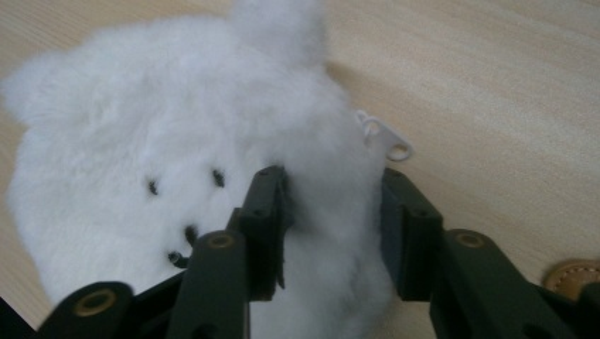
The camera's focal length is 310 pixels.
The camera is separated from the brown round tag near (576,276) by 93 millimetres.
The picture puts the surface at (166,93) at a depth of 114 millimetres.
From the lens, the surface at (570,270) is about 93 millimetres away.
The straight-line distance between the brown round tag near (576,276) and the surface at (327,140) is 86 millimetres.
